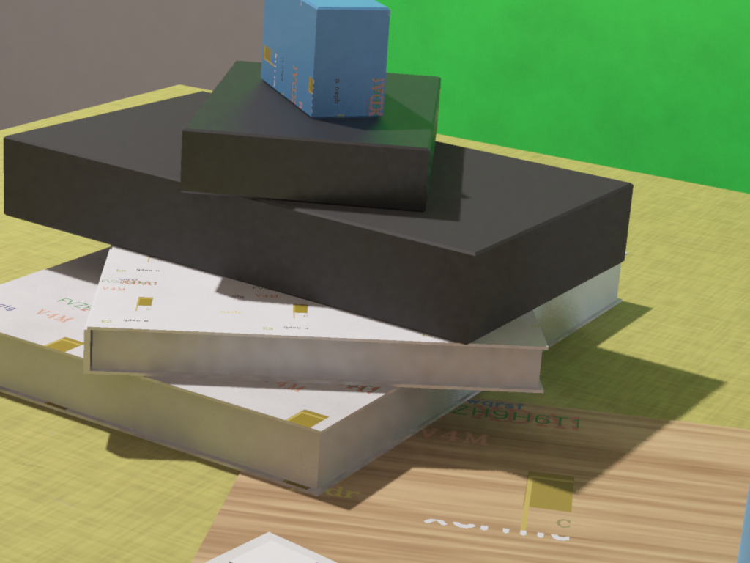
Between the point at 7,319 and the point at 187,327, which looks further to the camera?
the point at 7,319

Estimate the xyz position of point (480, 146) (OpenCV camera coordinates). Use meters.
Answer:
(0.059, -0.075, 0.939)

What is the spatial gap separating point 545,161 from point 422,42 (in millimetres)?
243

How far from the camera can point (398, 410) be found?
0.541m

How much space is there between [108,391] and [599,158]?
0.607 m

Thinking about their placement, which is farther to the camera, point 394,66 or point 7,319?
point 394,66

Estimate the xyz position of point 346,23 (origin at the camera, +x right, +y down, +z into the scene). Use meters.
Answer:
(-0.010, -0.087, 0.571)

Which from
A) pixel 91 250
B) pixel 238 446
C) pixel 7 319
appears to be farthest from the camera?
pixel 91 250

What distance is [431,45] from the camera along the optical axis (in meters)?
1.128

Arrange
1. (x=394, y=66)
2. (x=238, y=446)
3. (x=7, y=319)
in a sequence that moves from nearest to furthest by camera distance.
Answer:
(x=238, y=446), (x=7, y=319), (x=394, y=66)

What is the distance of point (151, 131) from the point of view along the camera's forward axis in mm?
637

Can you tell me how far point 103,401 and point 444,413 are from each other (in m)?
0.114

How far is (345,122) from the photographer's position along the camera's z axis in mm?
577

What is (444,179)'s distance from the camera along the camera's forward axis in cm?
59.8

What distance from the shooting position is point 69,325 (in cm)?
56.6

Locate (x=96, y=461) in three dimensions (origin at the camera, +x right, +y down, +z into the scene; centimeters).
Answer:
(-8.6, 5.5, 51.8)

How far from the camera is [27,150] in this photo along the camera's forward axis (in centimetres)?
61.1

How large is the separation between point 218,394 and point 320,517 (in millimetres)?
54

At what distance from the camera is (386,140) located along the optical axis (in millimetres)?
555

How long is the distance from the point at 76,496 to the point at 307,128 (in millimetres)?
149

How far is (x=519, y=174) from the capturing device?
613 mm

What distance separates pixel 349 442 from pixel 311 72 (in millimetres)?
134

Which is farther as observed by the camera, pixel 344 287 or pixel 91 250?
pixel 91 250
